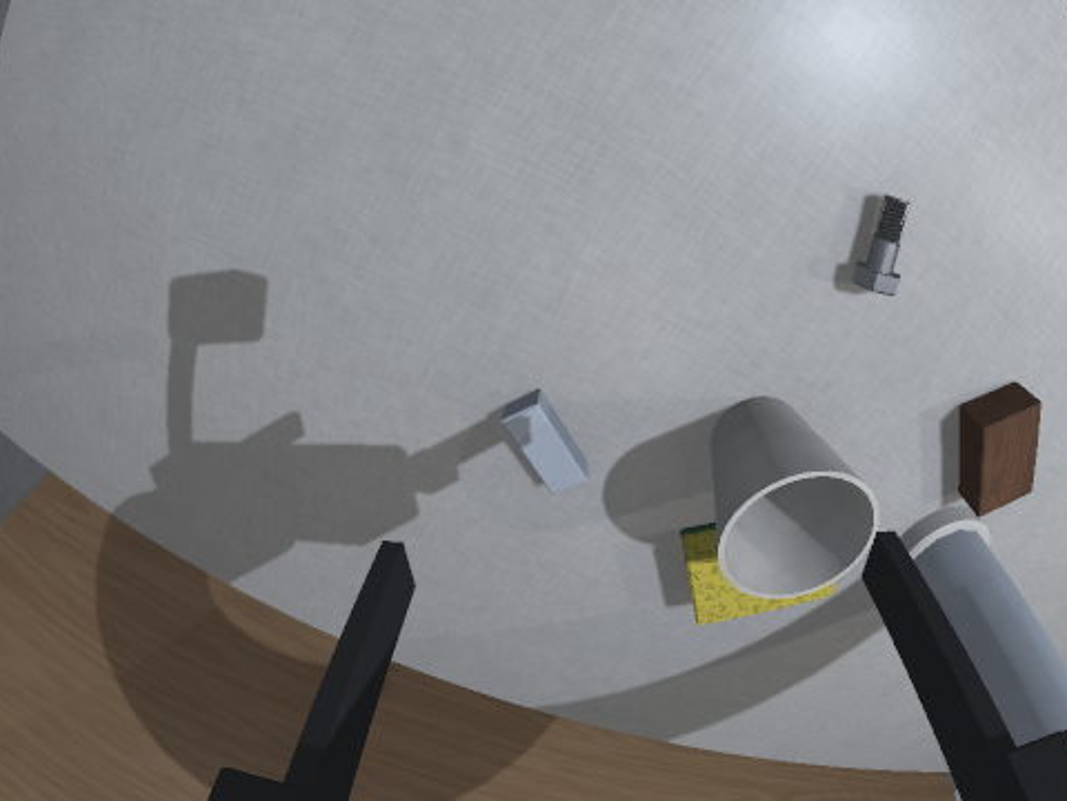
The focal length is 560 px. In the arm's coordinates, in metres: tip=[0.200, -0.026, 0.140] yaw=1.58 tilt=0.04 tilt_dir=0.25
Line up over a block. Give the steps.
Block: at (545, 441)
Going straight down, the gripper lands at: (615, 297)
Gap right in the picture ≈ -0.039 m
Gap up in the picture ≈ -0.075 m
Picture right, in the arm's axes = (cos(yaw), sin(yaw)) = (cos(1.58), sin(1.58)) = (-0.009, 1.000)
Picture up, in the arm's axes = (-sin(yaw), cos(yaw)) = (-1.000, -0.009)
Move = gap right × picture right + gap up × picture up = -0.039 × (-0.009, 1.000) + (-0.075) × (-1.000, -0.009) = (0.075, -0.038) m
New position = tip + move = (0.200, -0.026) + (0.075, -0.038) = (0.275, -0.064) m
Distance to move = √(0.075² + (-0.038)²) = 0.084 m
Already lined up (within 0.02 m)? 0.084 ≥ 0.02, so no
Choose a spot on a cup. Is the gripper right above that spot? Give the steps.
Cup: at (792, 517)
Going straight down, the gripper lands at: (615, 297)
Gap right in the picture ≈ 0.103 m
Gap up in the picture ≈ -0.116 m
Picture right, in the arm's axes = (cos(yaw), sin(yaw)) = (cos(1.58), sin(1.58)) = (-0.009, 1.000)
Picture up, in the arm's axes = (-sin(yaw), cos(yaw)) = (-1.000, -0.009)
Move = gap right × picture right + gap up × picture up = 0.103 × (-0.009, 1.000) + (-0.116) × (-1.000, -0.009) = (0.115, 0.104) m
New position = tip + move = (0.200, -0.026) + (0.115, 0.104) = (0.315, 0.078) m
Distance to move = √(0.115² + 0.104²) = 0.155 m
Lined up (within 0.02 m)? 0.155 ≥ 0.02, so no
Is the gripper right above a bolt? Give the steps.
Bolt: at (883, 250)
Going straight down, the gripper lands at: (615, 297)
Gap right in the picture ≈ 0.138 m
Gap up in the picture ≈ 0.036 m
Picture right, in the arm's axes = (cos(yaw), sin(yaw)) = (cos(1.58), sin(1.58)) = (-0.009, 1.000)
Picture up, in the arm's axes = (-sin(yaw), cos(yaw)) = (-1.000, -0.009)
Move = gap right × picture right + gap up × picture up = 0.138 × (-0.009, 1.000) + 0.036 × (-1.000, -0.009) = (-0.037, 0.138) m
New position = tip + move = (0.200, -0.026) + (-0.037, 0.138) = (0.163, 0.112) m
Distance to move = √((-0.037)² + 0.138²) = 0.143 m
Lined up (within 0.02 m)? 0.143 ≥ 0.02, so no
